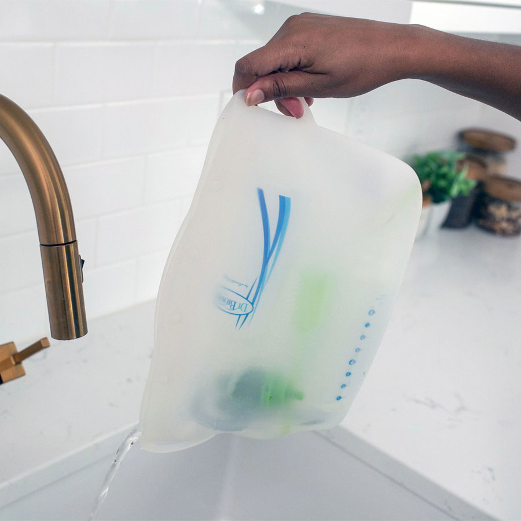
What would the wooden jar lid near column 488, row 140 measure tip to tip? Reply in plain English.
At full length, the wooden jar lid near column 488, row 140 measures close to 9 centimeters.
